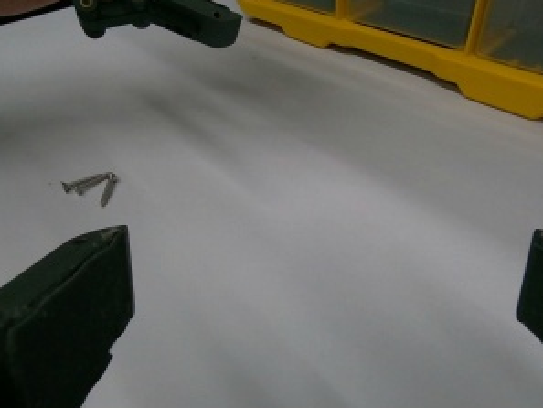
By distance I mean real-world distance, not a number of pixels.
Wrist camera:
Question: Estimate the distance that separates pixel (127, 397) and pixel (112, 136).
Answer: 20 cm

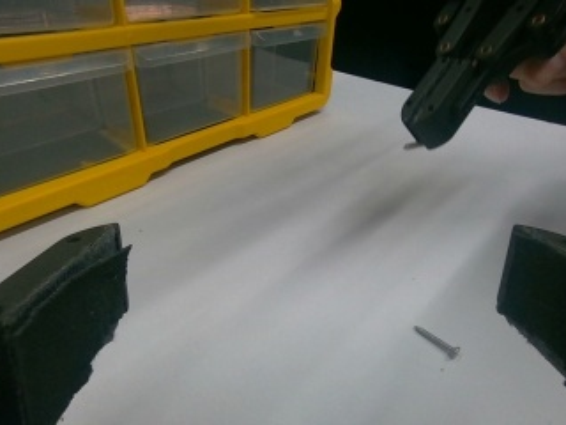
Question: Estimate the distance that separates pixel (338, 406) and pixel (264, 193).
Answer: 19 cm

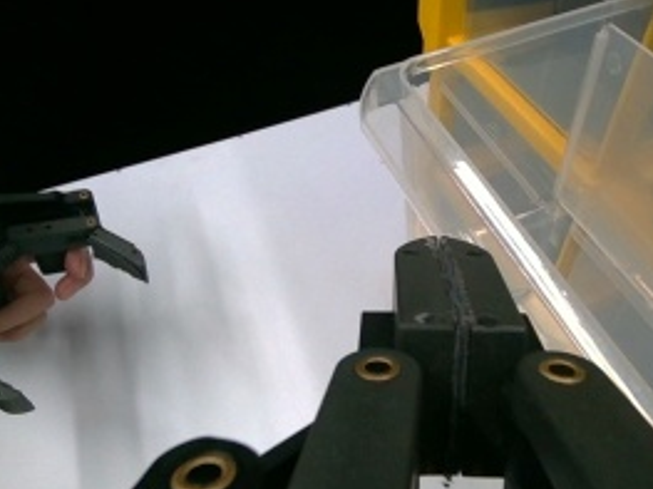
Question: Estimate the distance that separates pixel (448, 341) and pixel (651, 150).
Answer: 12 cm

